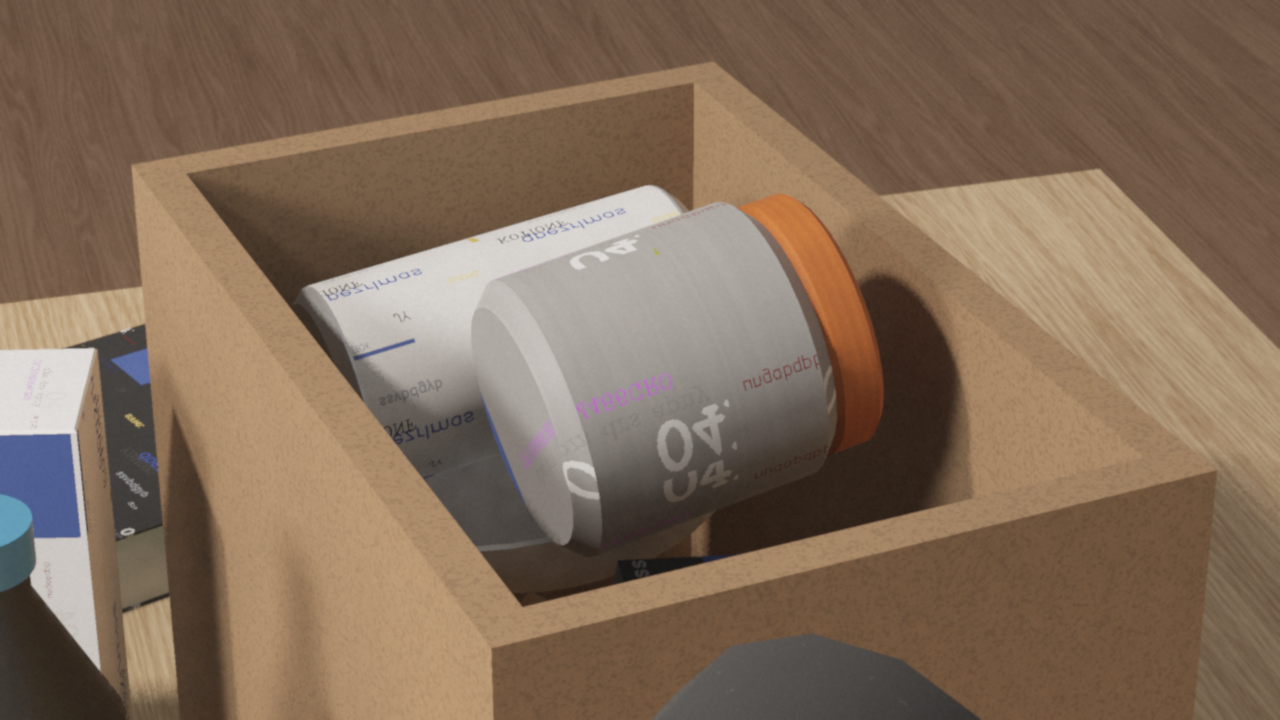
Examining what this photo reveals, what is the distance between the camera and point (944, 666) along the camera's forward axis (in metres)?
0.785

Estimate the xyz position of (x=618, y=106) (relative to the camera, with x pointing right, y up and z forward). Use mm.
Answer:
(-7, 83, 1014)

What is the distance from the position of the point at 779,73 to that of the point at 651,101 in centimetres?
223.0

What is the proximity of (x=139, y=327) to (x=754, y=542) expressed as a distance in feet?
1.121

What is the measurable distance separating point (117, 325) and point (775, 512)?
1.393 feet

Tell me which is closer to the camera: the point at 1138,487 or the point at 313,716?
the point at 1138,487

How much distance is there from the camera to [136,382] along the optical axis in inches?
48.65

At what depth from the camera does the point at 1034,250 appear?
1.412m

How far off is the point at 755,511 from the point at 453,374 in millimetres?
167

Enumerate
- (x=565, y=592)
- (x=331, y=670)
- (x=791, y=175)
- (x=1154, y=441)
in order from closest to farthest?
(x=1154, y=441) < (x=331, y=670) < (x=791, y=175) < (x=565, y=592)

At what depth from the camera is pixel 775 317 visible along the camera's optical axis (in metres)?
0.851

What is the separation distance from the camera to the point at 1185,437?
125.9cm

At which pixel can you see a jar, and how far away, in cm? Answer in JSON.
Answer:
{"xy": [676, 370], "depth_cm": 84.2}

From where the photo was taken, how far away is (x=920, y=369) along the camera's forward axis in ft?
2.986

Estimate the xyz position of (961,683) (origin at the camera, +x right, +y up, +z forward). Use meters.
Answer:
(0.082, -0.082, 0.790)

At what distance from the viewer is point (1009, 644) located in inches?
31.16

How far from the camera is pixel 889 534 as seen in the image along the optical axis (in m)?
0.768
